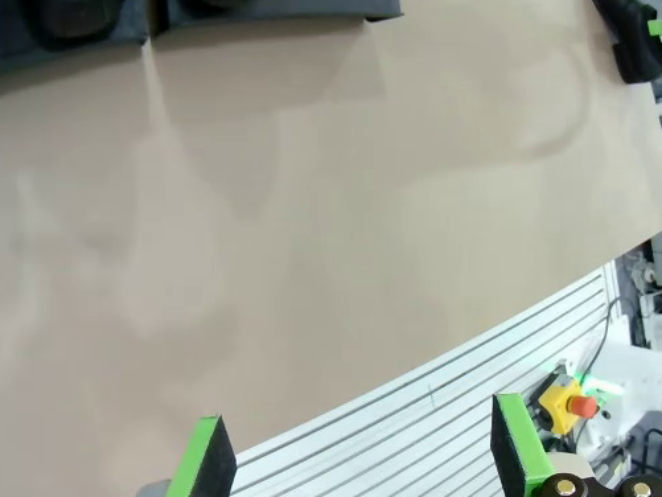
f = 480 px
| point [200, 290] z-depth | 383 millimeters |
| point [638, 353] farther than point [260, 317] by | 351 millimeters |
| point [578, 116] distance from point [196, 136] | 542 millimeters |
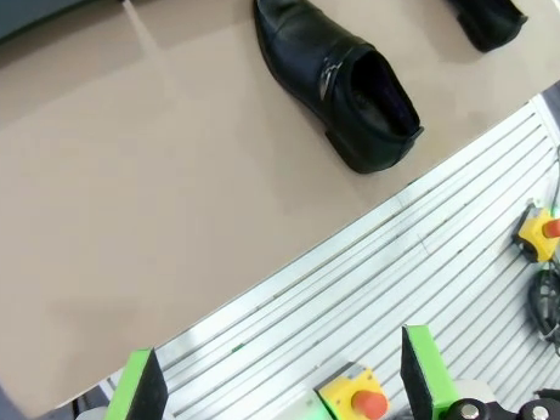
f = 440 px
| the beige table at [129, 204] z-depth | 432 millimeters |
| point [458, 95] farther than point [244, 94] by | 119 millimeters |
| the beige table at [129, 204] distance from point [458, 95] | 489 millimeters |
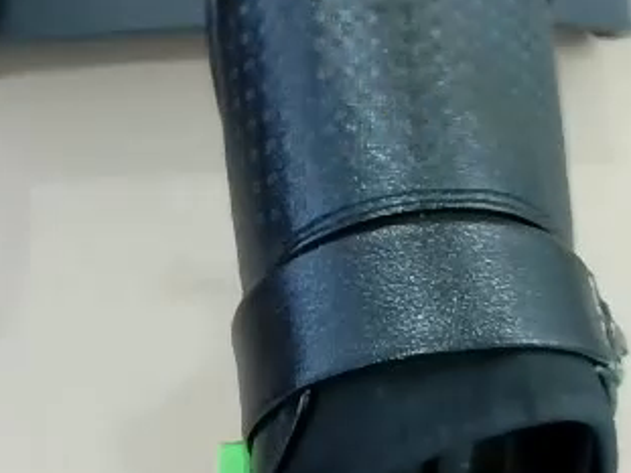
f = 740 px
| point [459, 19] z-depth | 119 millimeters |
| point [595, 159] farther than point [583, 453] by | 326 millimeters |
| the shoe at [390, 193] distance from point [459, 19] | 34 millimeters |
